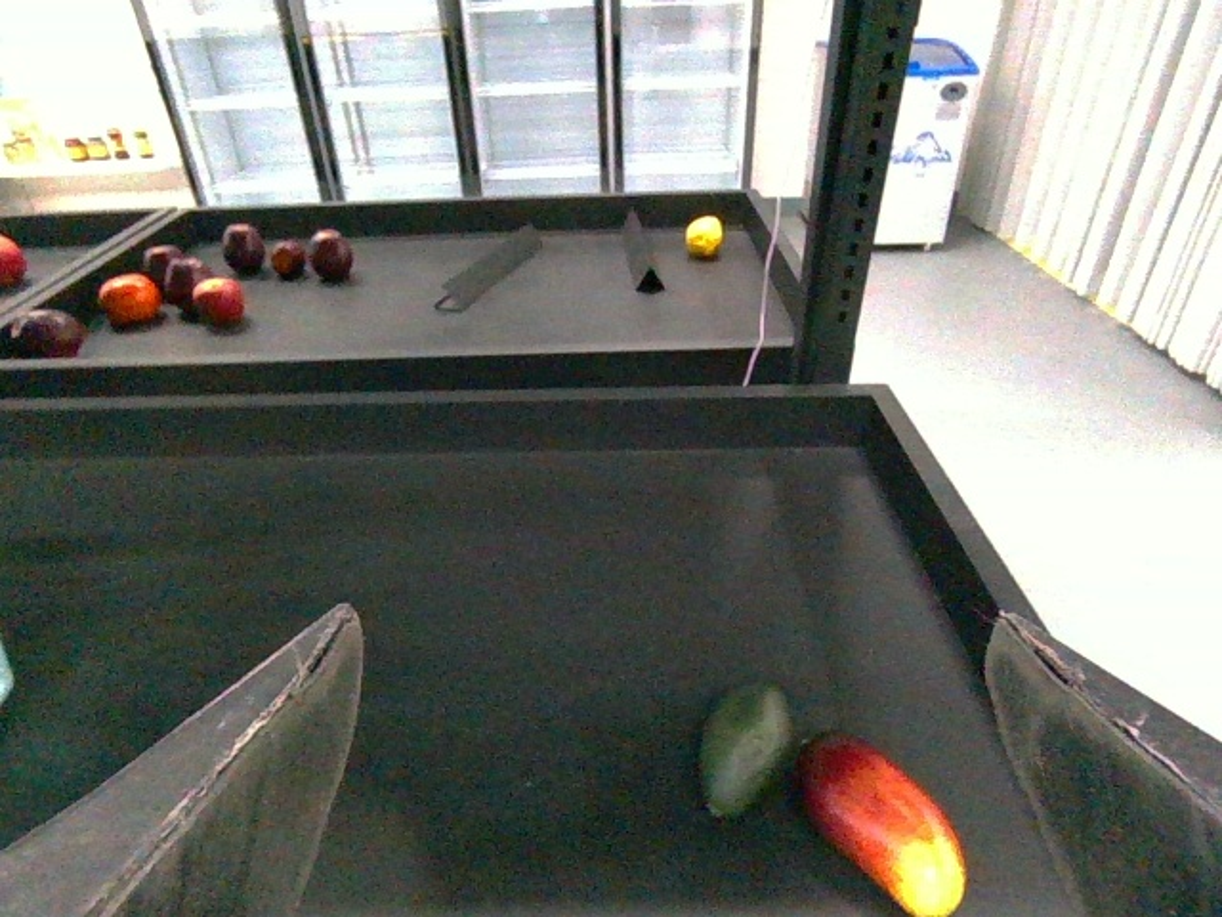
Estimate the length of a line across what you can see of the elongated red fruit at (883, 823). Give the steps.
Physical span ≈ 6.0 cm
Edge pixels: (852, 859), (918, 785)
Span in the image = √((918 − 852)² + (859 − 785)²) = 99 px
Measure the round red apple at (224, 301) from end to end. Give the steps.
Physical span ≈ 7.6 cm
Edge pixels: (193, 301), (243, 301)
Span in the image = 243 − 193 = 50 px
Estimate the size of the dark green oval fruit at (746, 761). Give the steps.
Physical span ≈ 8.2 cm
Edge pixels: (746, 686), (746, 810)
Span in the image = 810 − 686 = 124 px
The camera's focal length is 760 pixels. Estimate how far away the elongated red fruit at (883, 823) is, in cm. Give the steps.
Depth = focal length × physical span ÷ span in the image = 760 × 6.0 ÷ 99 = 46.1 cm
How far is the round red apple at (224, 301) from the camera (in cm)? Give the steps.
Depth = focal length × physical span ÷ span in the image = 760 × 7.6 ÷ 50 = 115.5 cm
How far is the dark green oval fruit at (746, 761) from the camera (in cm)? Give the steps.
Depth = focal length × physical span ÷ span in the image = 760 × 8.2 ÷ 124 = 50.3 cm
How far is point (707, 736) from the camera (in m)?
0.517
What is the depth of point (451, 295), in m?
1.267
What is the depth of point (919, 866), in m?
0.429
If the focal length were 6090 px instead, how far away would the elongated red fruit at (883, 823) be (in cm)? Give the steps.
Depth = focal length × physical span ÷ span in the image = 6090 × 6.0 ÷ 99 = 369.1 cm
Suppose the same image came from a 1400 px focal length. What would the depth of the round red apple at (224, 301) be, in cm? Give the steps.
Depth = focal length × physical span ÷ span in the image = 1400 × 7.6 ÷ 50 = 212.8 cm
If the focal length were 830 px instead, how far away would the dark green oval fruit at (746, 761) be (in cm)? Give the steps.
Depth = focal length × physical span ÷ span in the image = 830 × 8.2 ÷ 124 = 54.9 cm
